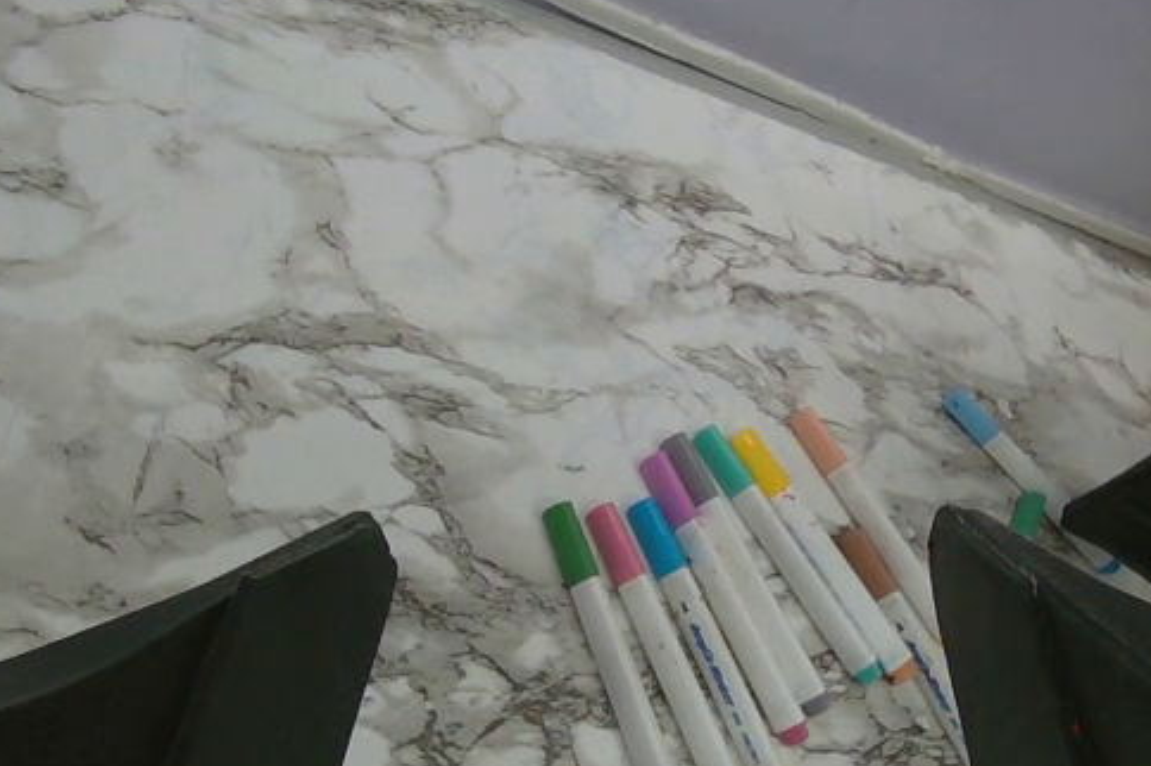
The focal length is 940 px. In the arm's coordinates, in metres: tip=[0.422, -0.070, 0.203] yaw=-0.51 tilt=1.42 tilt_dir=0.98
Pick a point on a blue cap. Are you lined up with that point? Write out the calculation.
Blue cap: pixel (659, 545)
Going straight down, the gripper lands at: (411, 740)
Offset right in the picture ≈ 0.079 m
Offset up in the picture ≈ 0.075 m
Picture right, in the arm's axes = (cos(yaw), sin(yaw)) = (cos(-0.51), sin(-0.51)) = (0.873, -0.488)
Picture up, in the arm's axes = (-sin(yaw), cos(yaw)) = (0.488, 0.873)
Move = offset right × picture right + offset up × picture up = 0.079 × (0.873, -0.488) + 0.075 × (0.488, 0.873) = (0.106, 0.027) m
Goal = tip + move = (0.422, -0.070) + (0.106, 0.027) = (0.528, -0.043) m
Distance to move = √(0.106² + 0.027²) = 0.109 m
Lined up (within 0.02 m)? 0.109 ≥ 0.02, so no
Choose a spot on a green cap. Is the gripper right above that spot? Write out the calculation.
Green cap: pixel (564, 531)
Going straight down, the gripper lands at: (411, 740)
Offset right in the picture ≈ 0.042 m
Offset up in the picture ≈ 0.074 m
Picture right, in the arm's axes = (cos(yaw), sin(yaw)) = (cos(-0.51), sin(-0.51)) = (0.873, -0.488)
Picture up, in the arm's axes = (-sin(yaw), cos(yaw)) = (0.488, 0.873)
Move = offset right × picture right + offset up × picture up = 0.042 × (0.873, -0.488) + 0.074 × (0.488, 0.873) = (0.073, 0.044) m
Goal = tip + move = (0.422, -0.070) + (0.073, 0.044) = (0.495, -0.026) m
Distance to move = √(0.073² + 0.044²) = 0.085 m
Lined up (within 0.02 m)? 0.085 ≥ 0.02, so no
